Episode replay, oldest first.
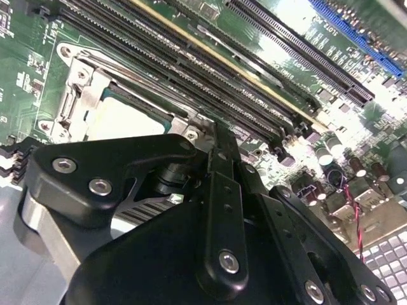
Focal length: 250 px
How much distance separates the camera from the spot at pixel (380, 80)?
~13.4 centimeters
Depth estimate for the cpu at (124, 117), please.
~14.9 centimeters
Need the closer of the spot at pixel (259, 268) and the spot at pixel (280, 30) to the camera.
the spot at pixel (259, 268)
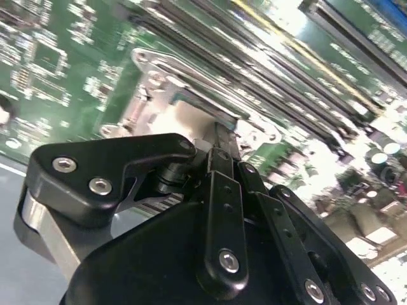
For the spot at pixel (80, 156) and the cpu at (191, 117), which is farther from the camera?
the cpu at (191, 117)
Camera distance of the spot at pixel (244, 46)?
~13.3 centimeters
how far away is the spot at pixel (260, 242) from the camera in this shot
~8.3 centimeters
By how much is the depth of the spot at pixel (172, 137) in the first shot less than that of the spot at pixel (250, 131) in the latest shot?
4.7 centimeters
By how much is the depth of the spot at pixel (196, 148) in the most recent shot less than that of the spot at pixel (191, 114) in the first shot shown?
2.8 centimeters
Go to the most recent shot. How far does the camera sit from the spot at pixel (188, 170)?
~11.2 centimeters
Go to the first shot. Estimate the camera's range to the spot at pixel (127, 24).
~12.2 centimeters
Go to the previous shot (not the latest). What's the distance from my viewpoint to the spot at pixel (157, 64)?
~13.4 centimeters
